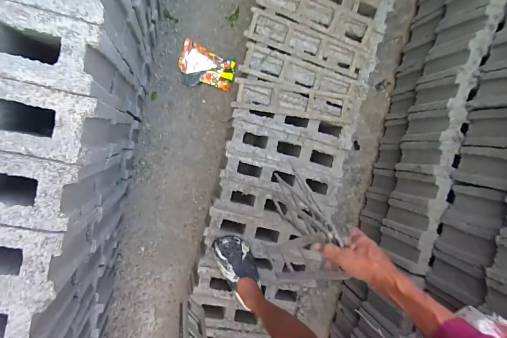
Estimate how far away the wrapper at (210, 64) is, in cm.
120.1
